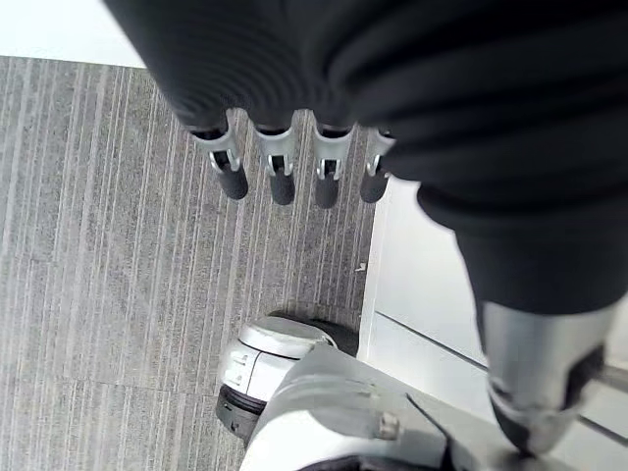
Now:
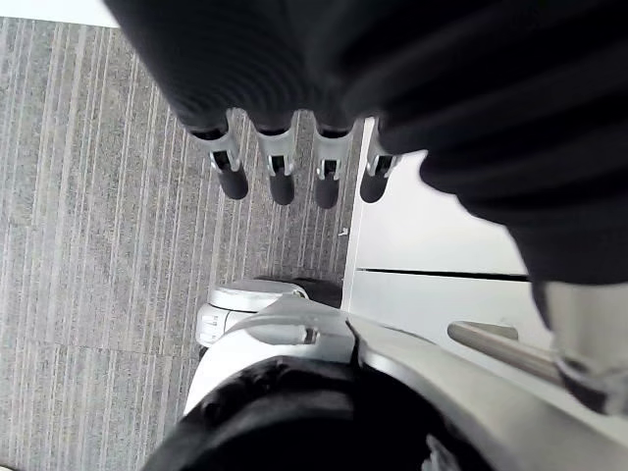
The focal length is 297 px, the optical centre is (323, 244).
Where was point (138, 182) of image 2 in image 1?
[156, 218]
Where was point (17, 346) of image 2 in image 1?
[36, 381]
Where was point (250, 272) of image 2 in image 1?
[265, 308]
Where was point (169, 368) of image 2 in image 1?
[183, 405]
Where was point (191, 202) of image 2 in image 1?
[208, 238]
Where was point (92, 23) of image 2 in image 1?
[113, 63]
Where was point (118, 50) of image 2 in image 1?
[138, 89]
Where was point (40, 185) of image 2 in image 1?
[62, 223]
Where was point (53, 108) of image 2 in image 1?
[75, 147]
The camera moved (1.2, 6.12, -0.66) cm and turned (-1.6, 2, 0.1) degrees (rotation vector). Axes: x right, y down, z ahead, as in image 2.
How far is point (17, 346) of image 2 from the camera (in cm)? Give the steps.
Match in image 1: (36, 381)
Lens distortion: small
Without the rotation = (36, 381) rotated by (1.6, -2, -0.1) degrees = (19, 376)
Parallax in y = 376 - 346 = 30 px
Pixels from centre = 376 - 244 = 132 px
Depth = (focal length * move down - pixels from centre * move ahead) / parallax = (297 * 6.12 - 132 * (-0.66)) / 30 = (1817.64 - (-87.12)) / 30 = 1904.76 / 30 = 63.5 cm
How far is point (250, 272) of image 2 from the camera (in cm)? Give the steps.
Match in image 1: (265, 308)
Lens distortion: small
Without the rotation = (265, 308) rotated by (1.6, -2, -0.1) degrees = (255, 300)
Parallax in y = 300 - 272 = 28 px
Pixels from centre = 300 - 244 = 56 px
Depth = (focal length * move down - pixels from centre * move ahead) / parallax = (297 * 6.12 - 56 * (-0.66)) / 28 = (1817.64 - (-36.96)) / 28 = 1854.6 / 28 = 66.2 cm
